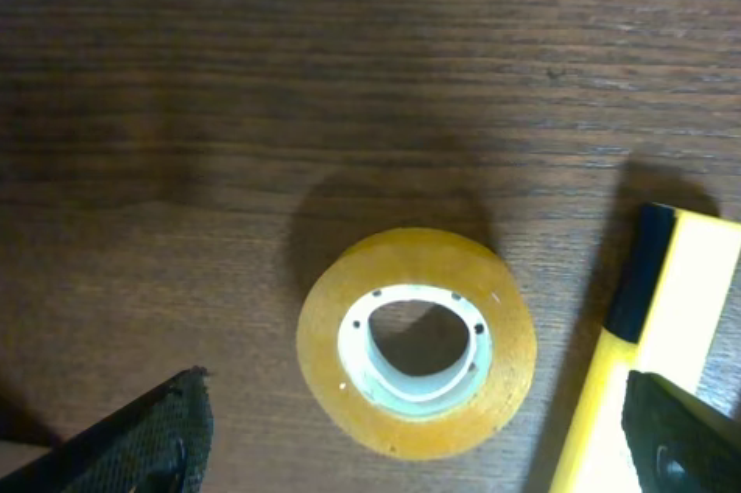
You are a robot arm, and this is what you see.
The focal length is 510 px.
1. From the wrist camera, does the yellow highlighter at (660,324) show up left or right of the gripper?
right
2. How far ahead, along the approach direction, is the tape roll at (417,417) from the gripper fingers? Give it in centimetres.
1.9 centimetres
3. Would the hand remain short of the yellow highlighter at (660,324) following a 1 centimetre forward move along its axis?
yes
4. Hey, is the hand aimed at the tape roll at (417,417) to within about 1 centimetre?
no
